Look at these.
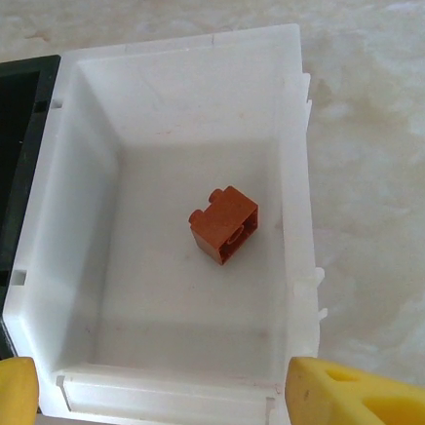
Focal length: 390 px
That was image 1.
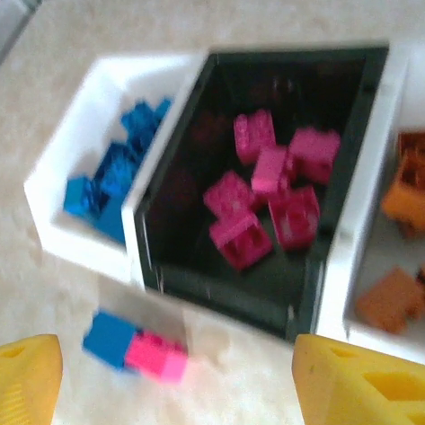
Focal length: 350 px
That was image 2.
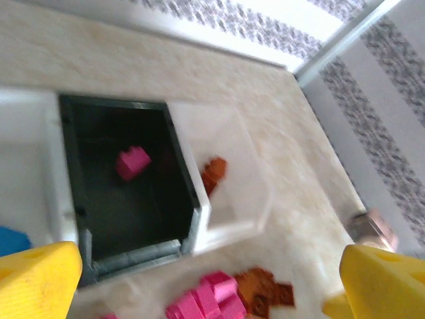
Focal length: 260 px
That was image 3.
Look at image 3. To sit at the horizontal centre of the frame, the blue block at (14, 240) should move right.
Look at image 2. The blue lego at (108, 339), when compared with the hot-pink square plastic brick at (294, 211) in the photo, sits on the left.
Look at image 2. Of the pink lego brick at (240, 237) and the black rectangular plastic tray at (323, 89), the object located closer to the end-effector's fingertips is the pink lego brick.
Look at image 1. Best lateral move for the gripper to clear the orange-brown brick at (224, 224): left.
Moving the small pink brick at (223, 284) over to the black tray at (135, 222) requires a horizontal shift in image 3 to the left.
